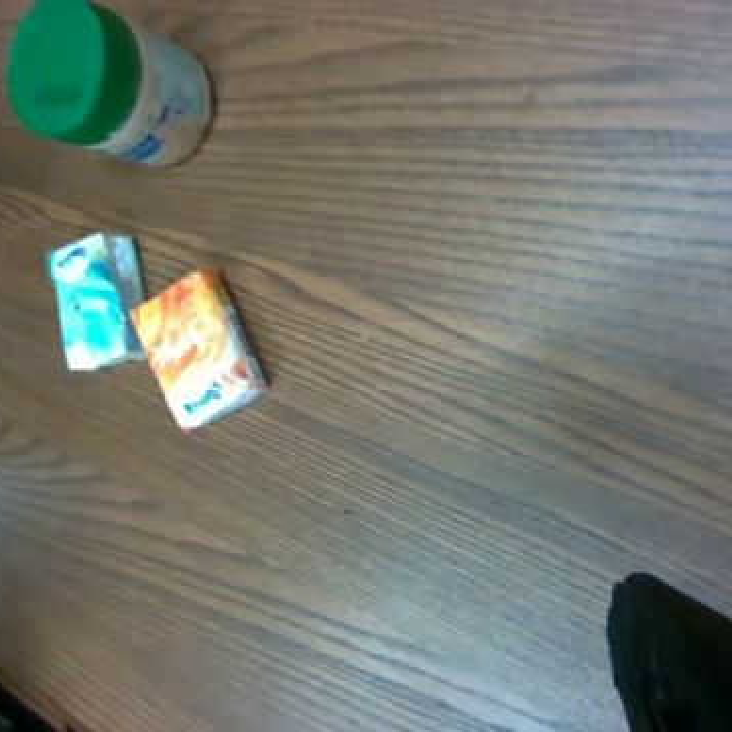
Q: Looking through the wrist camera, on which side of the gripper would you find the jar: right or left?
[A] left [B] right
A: [A]
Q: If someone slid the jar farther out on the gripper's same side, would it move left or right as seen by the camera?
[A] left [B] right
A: [A]
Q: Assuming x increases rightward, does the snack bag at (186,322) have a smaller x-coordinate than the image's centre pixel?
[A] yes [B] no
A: [A]
